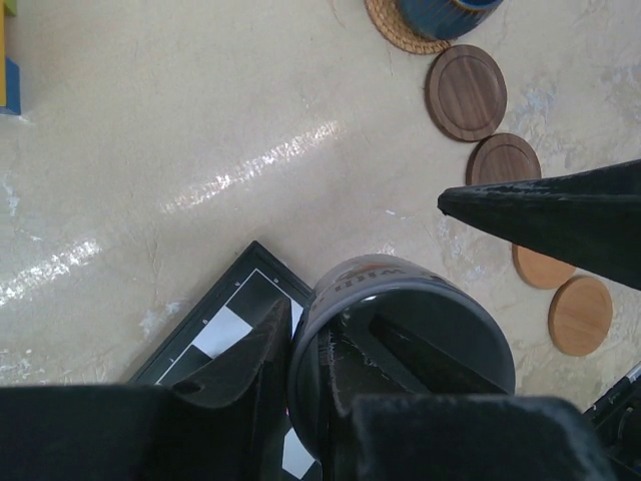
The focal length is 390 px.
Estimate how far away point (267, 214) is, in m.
0.317
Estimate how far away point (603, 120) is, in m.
0.432
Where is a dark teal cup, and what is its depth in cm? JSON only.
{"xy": [433, 19], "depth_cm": 30.9}
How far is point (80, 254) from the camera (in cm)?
27.6
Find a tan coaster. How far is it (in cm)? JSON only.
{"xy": [579, 321], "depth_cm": 42.9}
